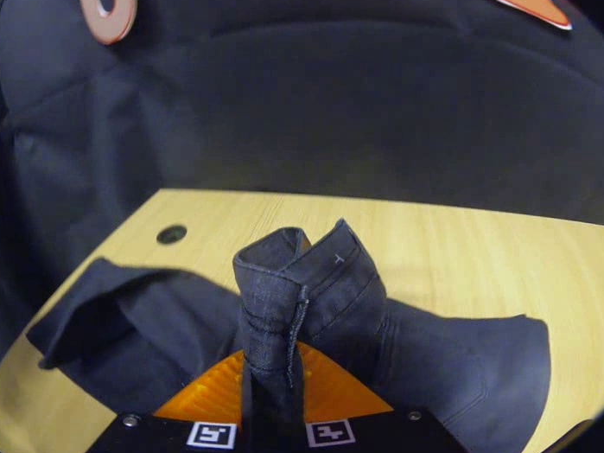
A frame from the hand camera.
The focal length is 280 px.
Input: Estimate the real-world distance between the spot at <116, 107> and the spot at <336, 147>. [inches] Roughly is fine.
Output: 16 in.
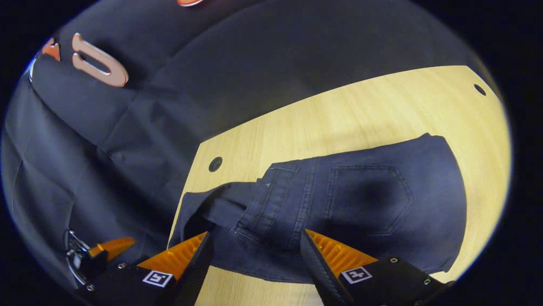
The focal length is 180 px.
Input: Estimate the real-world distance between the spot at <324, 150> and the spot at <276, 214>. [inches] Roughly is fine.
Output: 7 in.
